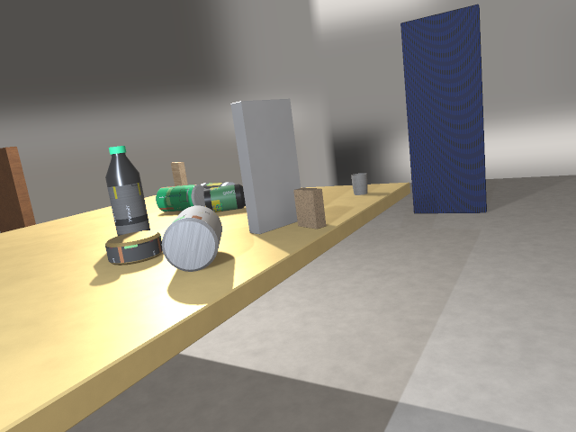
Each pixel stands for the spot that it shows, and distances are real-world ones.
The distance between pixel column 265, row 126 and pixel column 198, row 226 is 10 inches.
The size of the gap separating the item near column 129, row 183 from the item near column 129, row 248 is 4 inches.
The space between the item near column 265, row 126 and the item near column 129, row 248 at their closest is 6 inches.
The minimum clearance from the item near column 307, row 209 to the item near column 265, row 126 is 1 inch.
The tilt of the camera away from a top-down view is 79 deg.
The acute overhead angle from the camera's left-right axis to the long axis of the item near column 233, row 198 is 7 deg.
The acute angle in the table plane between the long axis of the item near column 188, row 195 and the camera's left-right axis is 23 deg.
